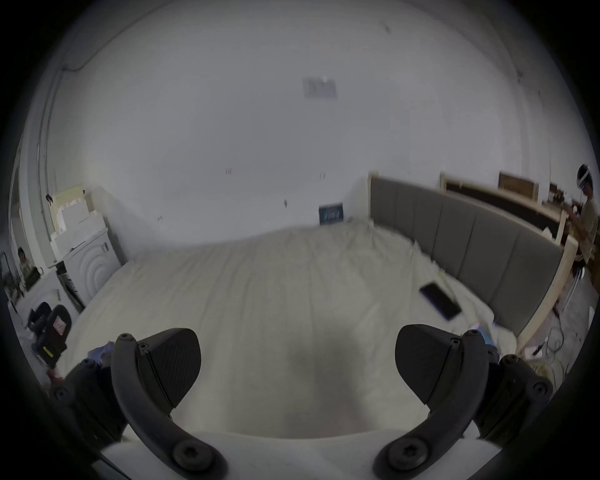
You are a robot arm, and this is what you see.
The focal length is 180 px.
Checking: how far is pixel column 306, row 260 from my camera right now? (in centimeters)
78.5 cm

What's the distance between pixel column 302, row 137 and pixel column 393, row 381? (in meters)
1.236 m

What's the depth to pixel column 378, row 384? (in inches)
11.4 in

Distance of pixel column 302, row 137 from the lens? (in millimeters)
1009 mm

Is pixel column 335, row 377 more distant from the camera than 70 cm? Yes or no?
no

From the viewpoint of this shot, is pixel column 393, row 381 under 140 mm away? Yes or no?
no

